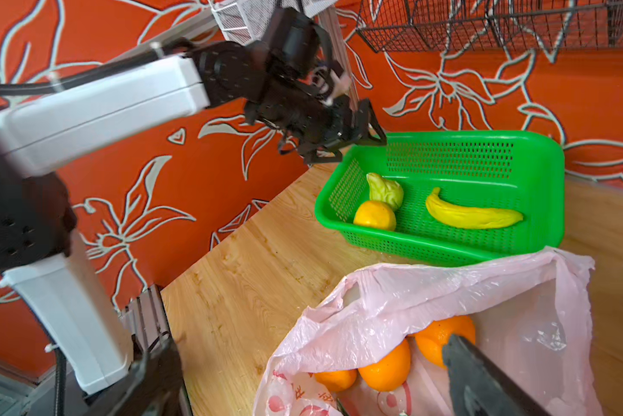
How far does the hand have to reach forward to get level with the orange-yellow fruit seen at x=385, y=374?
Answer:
16 cm
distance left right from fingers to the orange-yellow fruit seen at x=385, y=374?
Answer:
right by 9 cm
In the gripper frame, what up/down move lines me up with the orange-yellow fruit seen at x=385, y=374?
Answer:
down by 26 cm
